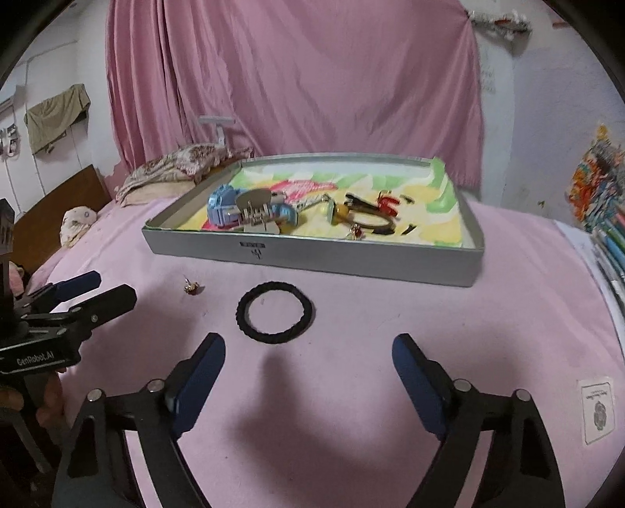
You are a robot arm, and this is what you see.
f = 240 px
Prompt: what's the real distance the spot at pixel <390, 122> to the shallow grey box located at <312, 256>
In inches, please. Tell me briefly.
Response: That's roughly 44.8in.

Prompt: How distant is the spot at pixel <308, 391> from the spot at pixel <408, 272>? In inches, please. Tell me briefly.
Response: My estimate is 4.3in.

Prompt: Find the depth of the spot at pixel <482, 136>. In inches, please. Tell me briefly.
Response: It's 32.2in away.

Prompt: Point to a small gold earring, then give the depth in inches.
Response: <191, 288>, 7.6in

Prompt: Quick one: depth of the pink curtain located at <293, 78>? In inches, please. Tell me briefly.
Response: I'd estimate 36.2in.

